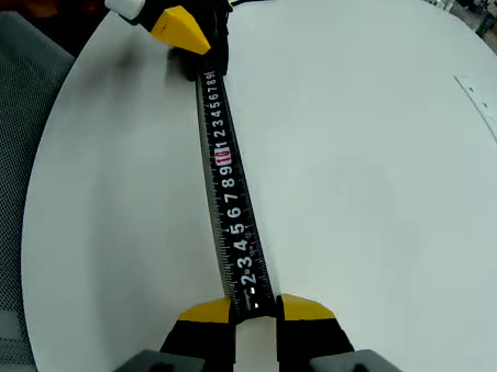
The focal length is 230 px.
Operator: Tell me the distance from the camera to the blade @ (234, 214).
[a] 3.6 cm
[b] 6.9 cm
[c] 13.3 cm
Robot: c
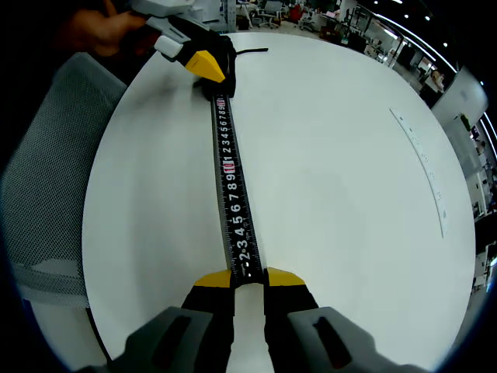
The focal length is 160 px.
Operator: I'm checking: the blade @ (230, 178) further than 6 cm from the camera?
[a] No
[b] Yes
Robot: b
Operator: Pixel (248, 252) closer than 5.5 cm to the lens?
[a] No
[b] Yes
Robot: a
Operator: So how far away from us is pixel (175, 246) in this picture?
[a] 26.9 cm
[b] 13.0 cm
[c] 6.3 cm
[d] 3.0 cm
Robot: b
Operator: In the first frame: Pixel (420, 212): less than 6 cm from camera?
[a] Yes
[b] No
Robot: b
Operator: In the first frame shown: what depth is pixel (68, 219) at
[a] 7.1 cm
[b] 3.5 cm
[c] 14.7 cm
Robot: c
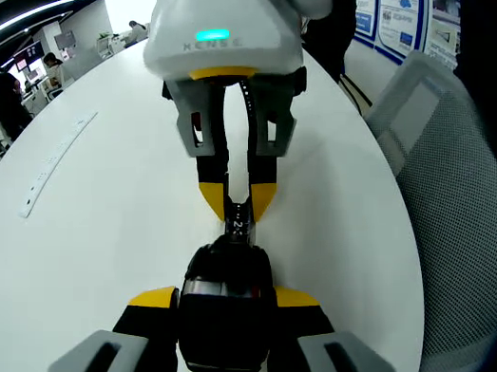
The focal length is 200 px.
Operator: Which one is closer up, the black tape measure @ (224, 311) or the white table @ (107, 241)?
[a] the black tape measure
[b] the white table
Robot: a
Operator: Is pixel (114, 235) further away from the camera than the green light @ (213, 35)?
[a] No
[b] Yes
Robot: b
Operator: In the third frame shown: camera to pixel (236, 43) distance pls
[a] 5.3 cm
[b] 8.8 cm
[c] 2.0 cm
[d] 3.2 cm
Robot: a
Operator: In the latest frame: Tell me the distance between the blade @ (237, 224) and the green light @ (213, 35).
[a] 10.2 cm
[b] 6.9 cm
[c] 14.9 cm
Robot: c
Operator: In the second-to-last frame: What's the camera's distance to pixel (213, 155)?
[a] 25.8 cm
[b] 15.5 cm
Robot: b
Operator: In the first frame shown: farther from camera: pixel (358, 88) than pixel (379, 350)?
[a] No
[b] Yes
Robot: b
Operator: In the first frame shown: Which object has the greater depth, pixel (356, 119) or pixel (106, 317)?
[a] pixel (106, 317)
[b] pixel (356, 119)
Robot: b
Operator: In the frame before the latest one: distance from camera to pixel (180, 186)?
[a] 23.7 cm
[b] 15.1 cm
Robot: b
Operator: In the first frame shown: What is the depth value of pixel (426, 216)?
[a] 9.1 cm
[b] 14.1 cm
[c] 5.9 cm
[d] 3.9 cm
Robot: b
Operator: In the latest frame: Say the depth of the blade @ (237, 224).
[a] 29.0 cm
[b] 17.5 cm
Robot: b
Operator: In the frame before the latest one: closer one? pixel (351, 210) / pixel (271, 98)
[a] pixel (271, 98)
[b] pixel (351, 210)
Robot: b
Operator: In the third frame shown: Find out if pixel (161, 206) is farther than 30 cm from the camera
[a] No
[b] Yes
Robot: a
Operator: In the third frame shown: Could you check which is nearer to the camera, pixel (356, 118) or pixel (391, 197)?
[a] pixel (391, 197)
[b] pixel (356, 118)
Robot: a
